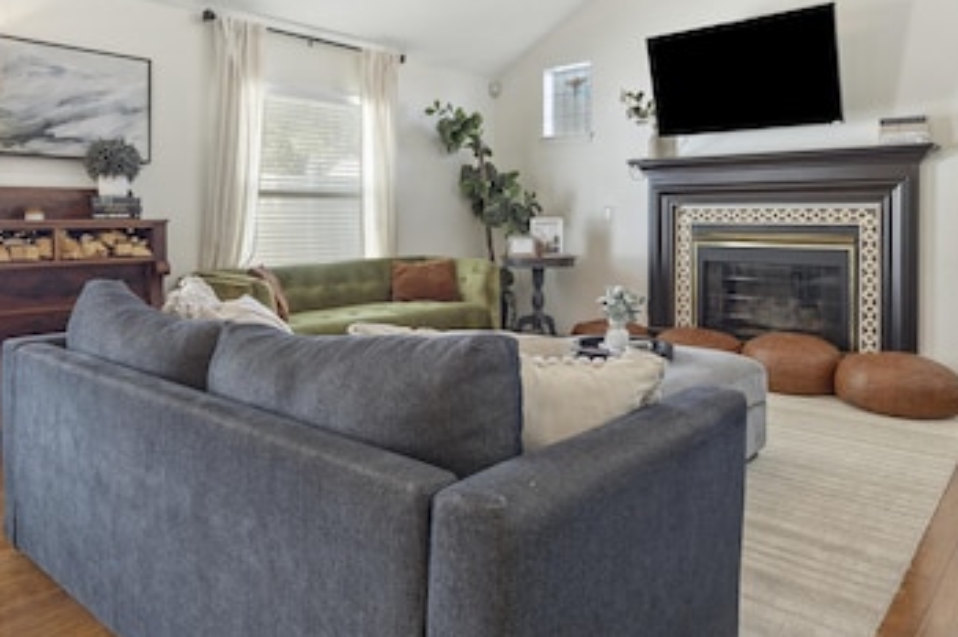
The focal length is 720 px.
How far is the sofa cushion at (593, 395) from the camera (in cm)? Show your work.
Edge pixels: (521, 383), (664, 376)
Physical span ~ 29.2 cm
Span in the image = sqrt((664 - 521)**2 + (383 - 376)**2) = 143 px
Depth = focal length * physical span / span in the image = 720 * 29.2 / 143 = 147.0 cm
